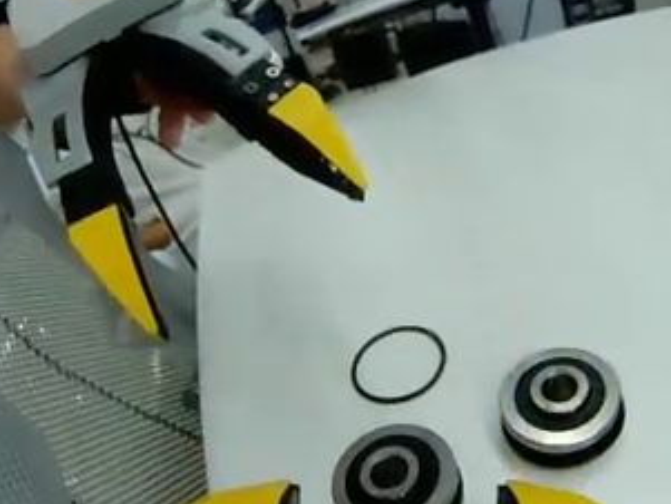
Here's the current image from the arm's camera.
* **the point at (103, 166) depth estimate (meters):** 0.156
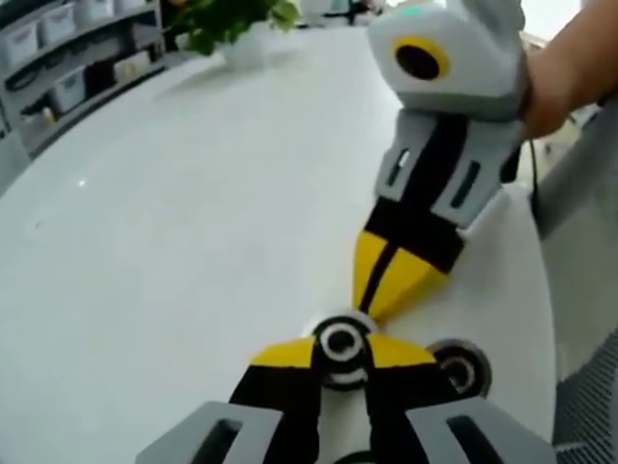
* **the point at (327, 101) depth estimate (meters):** 0.388
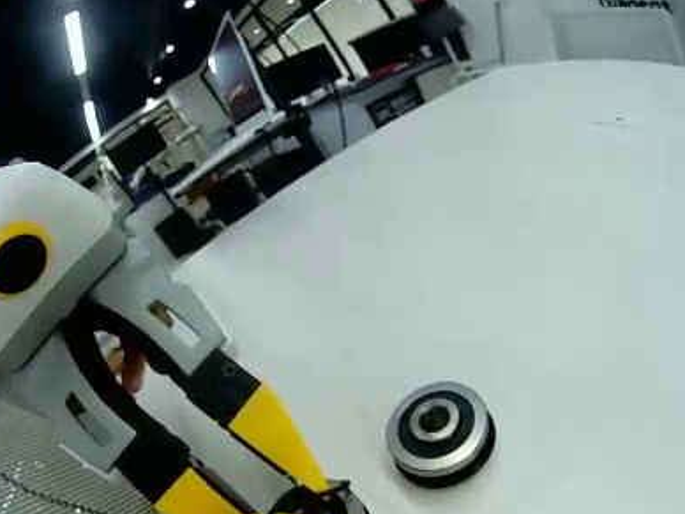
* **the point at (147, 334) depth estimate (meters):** 0.123
